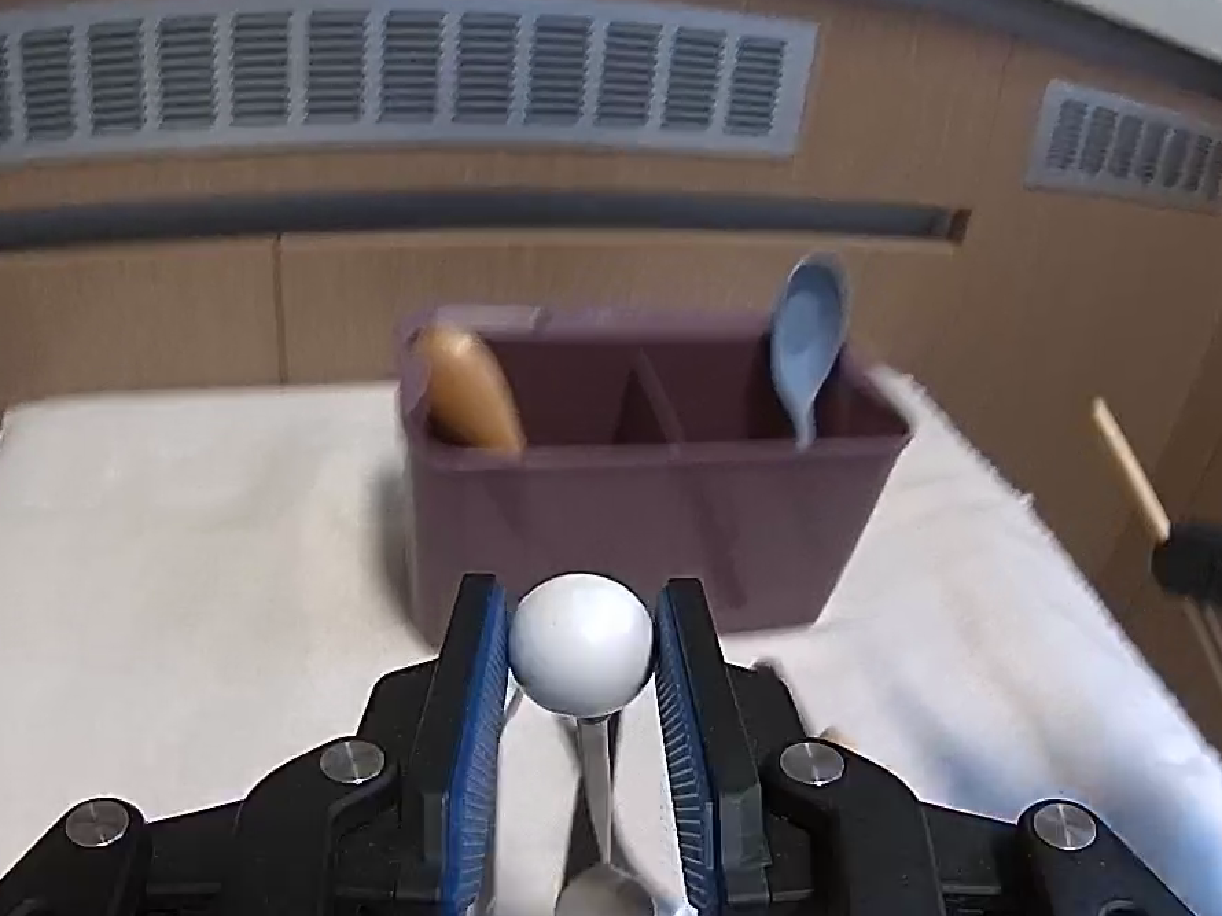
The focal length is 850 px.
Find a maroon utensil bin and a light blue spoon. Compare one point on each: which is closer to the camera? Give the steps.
Maroon utensil bin: pixel (659, 466), depth ≈ 27.5 cm
Light blue spoon: pixel (813, 305), depth ≈ 34.6 cm
Compare the depths: 27.5 < 34.6
Answer: maroon utensil bin
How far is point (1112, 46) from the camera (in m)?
0.49
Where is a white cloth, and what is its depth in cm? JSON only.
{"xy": [164, 602], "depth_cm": 31.6}
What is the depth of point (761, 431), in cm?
36.8
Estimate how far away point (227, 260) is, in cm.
42.2
